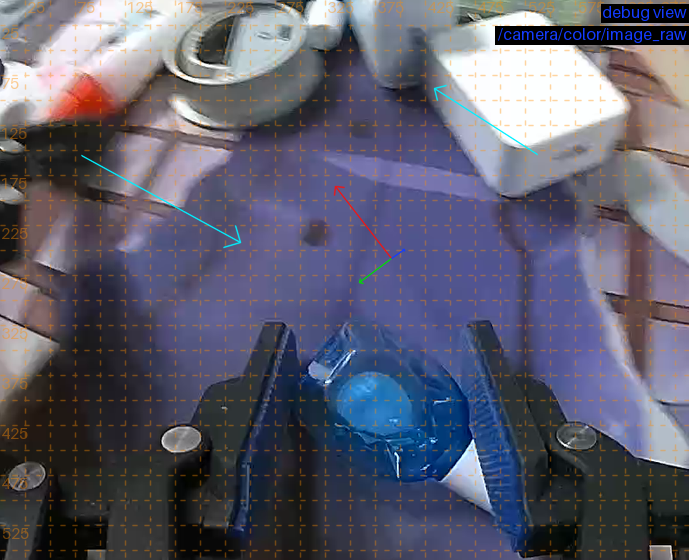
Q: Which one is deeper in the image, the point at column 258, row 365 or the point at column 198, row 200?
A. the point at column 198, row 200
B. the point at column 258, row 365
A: A.
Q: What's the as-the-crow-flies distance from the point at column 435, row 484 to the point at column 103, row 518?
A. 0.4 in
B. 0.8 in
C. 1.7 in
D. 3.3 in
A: D.
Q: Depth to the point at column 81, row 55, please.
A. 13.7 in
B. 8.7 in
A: B.
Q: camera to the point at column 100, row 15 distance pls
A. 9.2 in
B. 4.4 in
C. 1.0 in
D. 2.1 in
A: A.
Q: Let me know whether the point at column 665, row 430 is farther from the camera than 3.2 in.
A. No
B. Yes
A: B.
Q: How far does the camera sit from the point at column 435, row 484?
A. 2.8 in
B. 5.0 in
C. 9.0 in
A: B.
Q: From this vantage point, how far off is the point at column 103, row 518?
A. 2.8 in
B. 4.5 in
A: A.
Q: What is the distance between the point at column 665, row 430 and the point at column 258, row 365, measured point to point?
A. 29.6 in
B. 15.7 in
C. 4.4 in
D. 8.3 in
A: C.
